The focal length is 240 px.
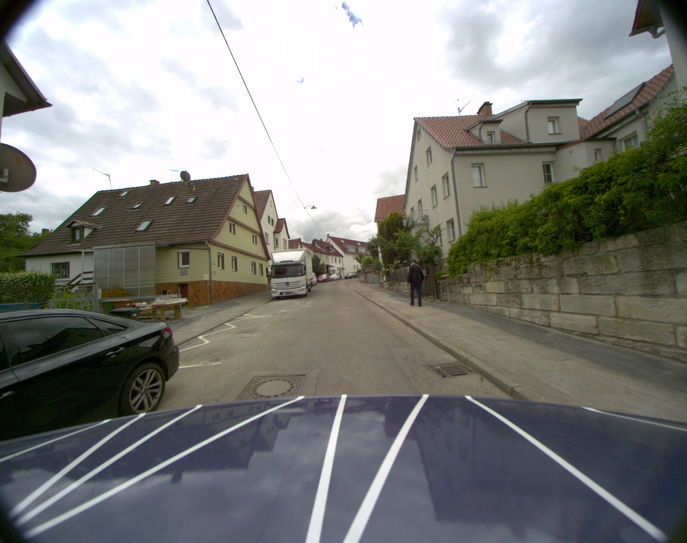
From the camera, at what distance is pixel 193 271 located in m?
15.5

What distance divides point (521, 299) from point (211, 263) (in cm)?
1652

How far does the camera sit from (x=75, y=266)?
16442 millimetres

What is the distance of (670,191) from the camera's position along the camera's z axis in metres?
2.69

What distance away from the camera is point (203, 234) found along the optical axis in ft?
52.7

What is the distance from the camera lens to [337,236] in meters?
71.6

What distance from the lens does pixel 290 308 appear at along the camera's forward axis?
12.3m

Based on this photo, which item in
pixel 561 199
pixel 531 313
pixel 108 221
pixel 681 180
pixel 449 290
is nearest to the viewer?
pixel 681 180

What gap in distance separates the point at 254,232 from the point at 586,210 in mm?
22292

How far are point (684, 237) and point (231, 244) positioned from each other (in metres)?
20.0

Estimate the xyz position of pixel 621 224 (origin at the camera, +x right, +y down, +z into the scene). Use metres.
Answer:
(3.69, -0.67, 3.22)

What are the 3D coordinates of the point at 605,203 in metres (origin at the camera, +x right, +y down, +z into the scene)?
(3.80, -1.03, 3.52)

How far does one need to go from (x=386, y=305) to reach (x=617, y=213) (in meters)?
7.94

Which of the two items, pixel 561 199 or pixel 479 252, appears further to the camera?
pixel 479 252

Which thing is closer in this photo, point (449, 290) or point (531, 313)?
point (531, 313)

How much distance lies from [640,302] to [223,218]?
19.2 metres

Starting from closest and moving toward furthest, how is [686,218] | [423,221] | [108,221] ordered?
[686,218] → [423,221] → [108,221]

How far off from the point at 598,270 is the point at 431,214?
44.9 ft

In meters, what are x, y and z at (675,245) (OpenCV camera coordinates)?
(3.92, -0.34, 2.86)

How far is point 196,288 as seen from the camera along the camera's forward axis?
15486 mm

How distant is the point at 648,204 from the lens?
2939 mm

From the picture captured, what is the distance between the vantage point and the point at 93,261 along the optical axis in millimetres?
16327

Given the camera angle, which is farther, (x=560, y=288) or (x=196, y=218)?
(x=196, y=218)
